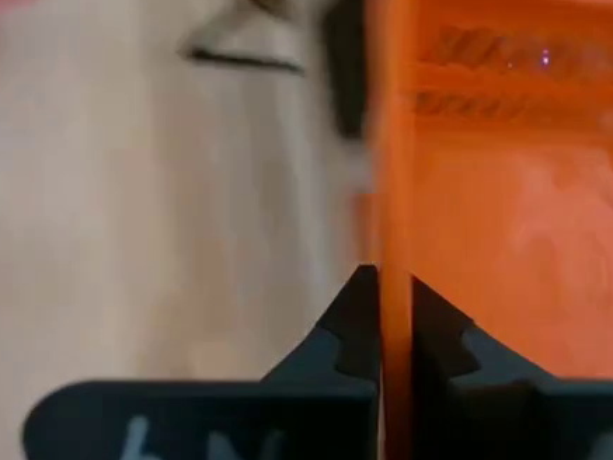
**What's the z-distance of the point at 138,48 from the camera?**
14.8 inches.

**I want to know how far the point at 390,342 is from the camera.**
Approximately 3.0 inches.

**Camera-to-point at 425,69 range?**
It's about 5.4 inches away.

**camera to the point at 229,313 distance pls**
The camera is 15.7 inches from the point at 229,313.

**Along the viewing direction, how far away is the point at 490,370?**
Roughly 2.4 inches.

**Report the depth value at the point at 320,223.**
The camera is 20.0 inches from the point at 320,223.

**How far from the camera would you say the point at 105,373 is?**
Depth: 12.5 inches.

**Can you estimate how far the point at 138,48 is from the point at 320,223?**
~9.8 inches

